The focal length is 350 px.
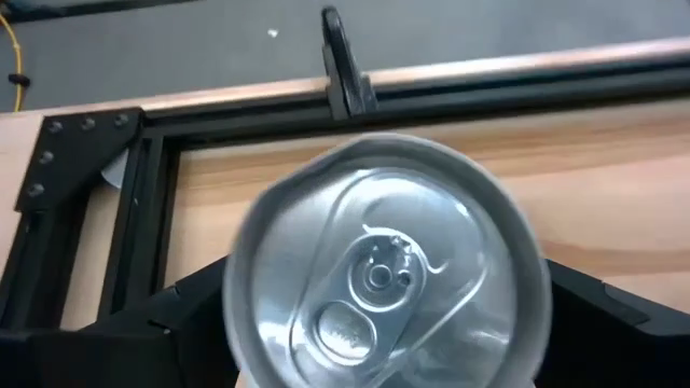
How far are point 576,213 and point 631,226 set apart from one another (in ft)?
0.09

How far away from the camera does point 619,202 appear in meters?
0.18

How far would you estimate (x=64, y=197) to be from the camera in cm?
18.2

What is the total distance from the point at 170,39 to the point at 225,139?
3.893ft

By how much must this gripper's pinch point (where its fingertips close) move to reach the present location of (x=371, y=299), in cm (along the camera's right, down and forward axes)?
(-0.5, 0.2, -3.7)

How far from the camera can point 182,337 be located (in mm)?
61

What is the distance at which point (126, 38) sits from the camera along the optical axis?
1174mm

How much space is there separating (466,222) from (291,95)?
15.6 centimetres

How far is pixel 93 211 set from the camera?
7.66 inches

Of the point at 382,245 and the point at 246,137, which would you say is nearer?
the point at 382,245

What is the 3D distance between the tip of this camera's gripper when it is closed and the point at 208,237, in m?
0.11

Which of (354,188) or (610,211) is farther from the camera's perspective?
(610,211)

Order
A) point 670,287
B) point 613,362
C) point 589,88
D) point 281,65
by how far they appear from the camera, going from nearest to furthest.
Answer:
point 613,362, point 670,287, point 589,88, point 281,65

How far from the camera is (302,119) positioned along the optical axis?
0.642ft

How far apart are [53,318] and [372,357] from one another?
18.4 centimetres

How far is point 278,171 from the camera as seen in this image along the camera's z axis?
196mm

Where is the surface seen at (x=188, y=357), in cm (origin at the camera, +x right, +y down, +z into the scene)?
(-2.9, 2.9, 6.3)

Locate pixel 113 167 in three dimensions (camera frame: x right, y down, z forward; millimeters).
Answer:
(-131, -16, 194)

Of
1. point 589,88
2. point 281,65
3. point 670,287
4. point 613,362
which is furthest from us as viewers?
point 281,65

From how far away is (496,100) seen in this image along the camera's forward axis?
19.3cm

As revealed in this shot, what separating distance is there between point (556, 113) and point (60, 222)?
0.28 m

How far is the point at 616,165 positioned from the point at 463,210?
166mm

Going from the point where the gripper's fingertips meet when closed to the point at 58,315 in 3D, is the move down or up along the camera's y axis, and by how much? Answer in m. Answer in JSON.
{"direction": "down", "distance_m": 0.040}

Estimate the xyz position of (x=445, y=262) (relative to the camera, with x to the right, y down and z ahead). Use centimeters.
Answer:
(2.0, 1.4, 7.2)

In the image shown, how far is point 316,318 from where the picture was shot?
7.1cm

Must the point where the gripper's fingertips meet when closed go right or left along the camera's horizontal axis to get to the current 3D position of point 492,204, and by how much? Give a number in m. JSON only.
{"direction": "right", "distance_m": 0.021}

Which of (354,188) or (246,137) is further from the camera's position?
(246,137)
